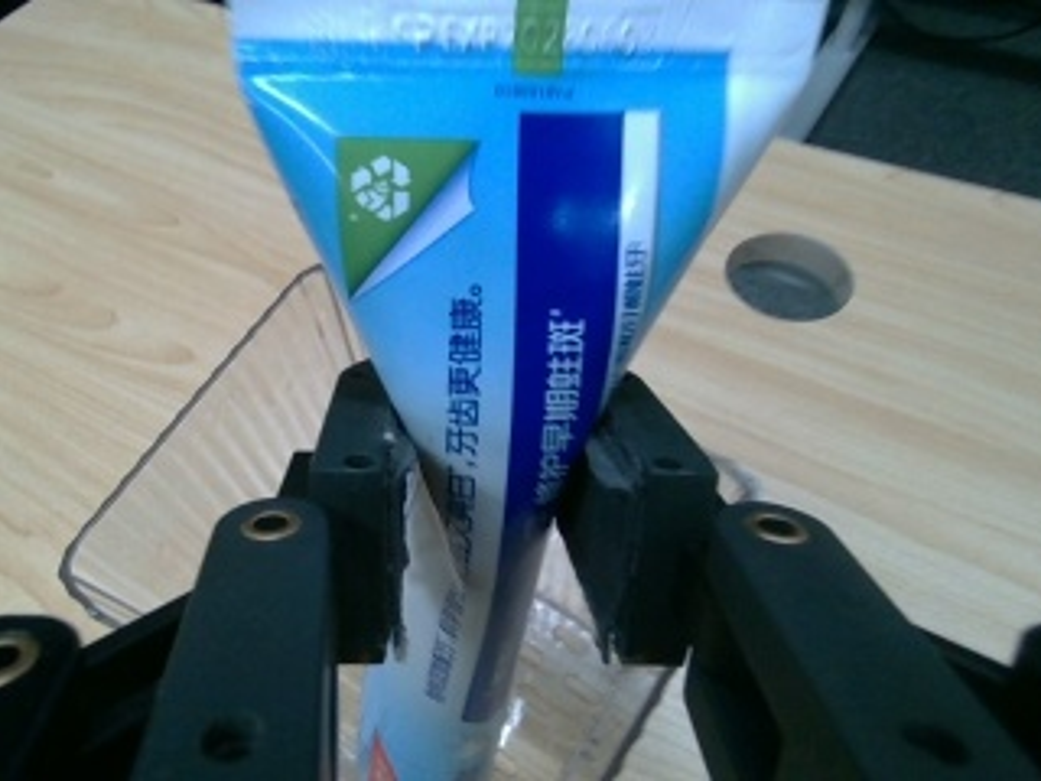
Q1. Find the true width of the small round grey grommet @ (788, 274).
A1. Roughly 5.0 centimeters.

